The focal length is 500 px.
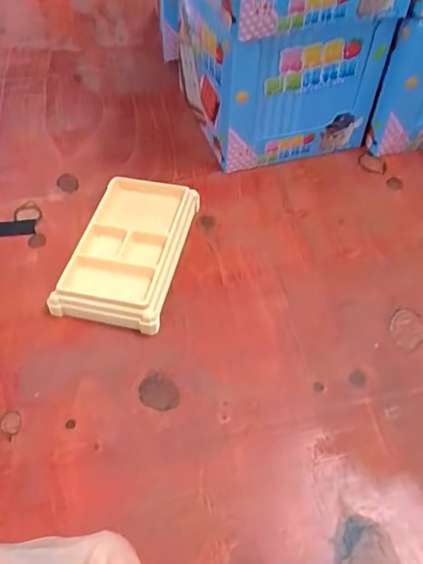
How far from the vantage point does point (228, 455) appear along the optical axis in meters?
0.31

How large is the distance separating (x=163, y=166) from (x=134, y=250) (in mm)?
129

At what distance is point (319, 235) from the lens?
42.8cm

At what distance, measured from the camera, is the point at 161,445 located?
311 mm

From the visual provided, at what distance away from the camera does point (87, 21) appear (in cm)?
74.5

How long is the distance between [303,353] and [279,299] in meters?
0.05

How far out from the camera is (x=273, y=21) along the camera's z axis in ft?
1.18

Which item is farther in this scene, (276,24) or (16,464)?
(276,24)

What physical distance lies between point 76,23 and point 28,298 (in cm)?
56.5

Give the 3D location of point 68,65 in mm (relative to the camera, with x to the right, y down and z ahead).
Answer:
(-180, -273, 614)

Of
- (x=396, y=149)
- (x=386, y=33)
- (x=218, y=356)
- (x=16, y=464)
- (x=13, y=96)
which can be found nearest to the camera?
(x=16, y=464)

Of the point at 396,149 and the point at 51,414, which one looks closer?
the point at 51,414

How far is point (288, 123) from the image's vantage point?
0.45 metres

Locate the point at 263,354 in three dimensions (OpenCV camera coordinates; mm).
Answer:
(36, 50, 352)

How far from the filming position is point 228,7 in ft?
1.23

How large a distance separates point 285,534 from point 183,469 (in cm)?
6.7

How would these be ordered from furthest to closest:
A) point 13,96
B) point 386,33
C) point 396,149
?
point 13,96, point 396,149, point 386,33

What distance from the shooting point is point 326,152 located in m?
0.49

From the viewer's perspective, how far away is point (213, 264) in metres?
0.41

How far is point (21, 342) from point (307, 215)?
26.0 centimetres

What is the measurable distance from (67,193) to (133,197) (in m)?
0.08

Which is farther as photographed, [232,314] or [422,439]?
[232,314]

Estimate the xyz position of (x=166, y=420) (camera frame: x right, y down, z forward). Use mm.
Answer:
(-29, 88, 320)
